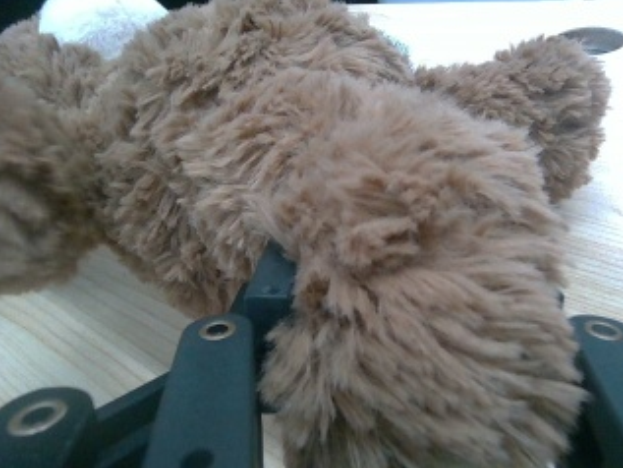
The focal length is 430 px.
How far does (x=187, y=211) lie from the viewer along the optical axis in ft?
0.40

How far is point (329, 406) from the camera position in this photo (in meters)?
0.07

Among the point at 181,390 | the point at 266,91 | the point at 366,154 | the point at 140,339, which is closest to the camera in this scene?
the point at 181,390

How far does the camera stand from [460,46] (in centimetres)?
34.8

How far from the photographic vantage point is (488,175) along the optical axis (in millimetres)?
74

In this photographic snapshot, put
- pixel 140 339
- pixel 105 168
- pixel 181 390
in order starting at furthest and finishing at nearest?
pixel 140 339
pixel 105 168
pixel 181 390

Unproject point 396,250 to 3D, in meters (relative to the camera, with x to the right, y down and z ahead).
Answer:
(0.014, 0.003, 0.071)

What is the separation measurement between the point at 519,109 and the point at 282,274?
0.15m

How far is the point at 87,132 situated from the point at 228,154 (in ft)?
0.26

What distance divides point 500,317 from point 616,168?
0.20m

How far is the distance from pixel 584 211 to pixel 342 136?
0.16 meters

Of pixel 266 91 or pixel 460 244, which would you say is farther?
pixel 266 91

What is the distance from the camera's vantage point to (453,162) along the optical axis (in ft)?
0.25

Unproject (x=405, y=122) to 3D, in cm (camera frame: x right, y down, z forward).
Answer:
(1.9, -2.2, 8.5)

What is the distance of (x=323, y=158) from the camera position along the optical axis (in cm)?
8.5

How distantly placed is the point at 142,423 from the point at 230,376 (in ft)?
0.05

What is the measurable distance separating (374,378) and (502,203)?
0.04m

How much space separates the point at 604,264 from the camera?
170 millimetres

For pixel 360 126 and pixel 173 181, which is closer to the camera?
pixel 360 126

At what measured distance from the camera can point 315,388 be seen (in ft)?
0.22

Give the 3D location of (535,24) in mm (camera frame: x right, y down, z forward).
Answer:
(190, -178, 346)

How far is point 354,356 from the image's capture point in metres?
0.07
